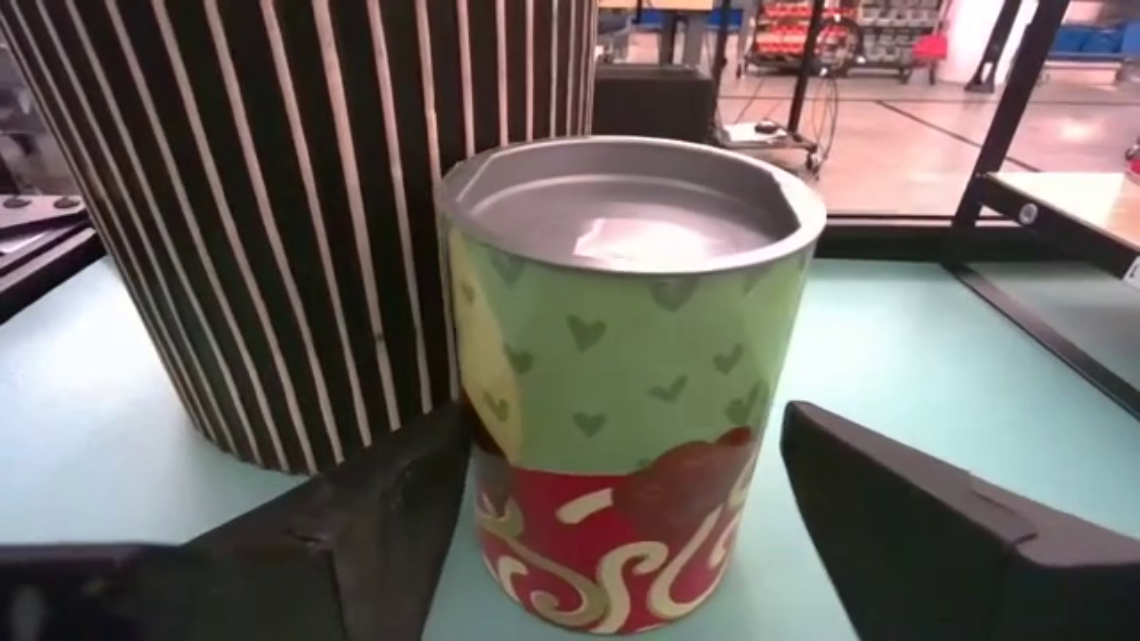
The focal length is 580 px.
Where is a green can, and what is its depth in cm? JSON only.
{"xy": [595, 492], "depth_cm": 8.8}
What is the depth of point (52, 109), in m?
0.107
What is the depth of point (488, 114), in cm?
11.2
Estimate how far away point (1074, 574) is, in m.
0.051
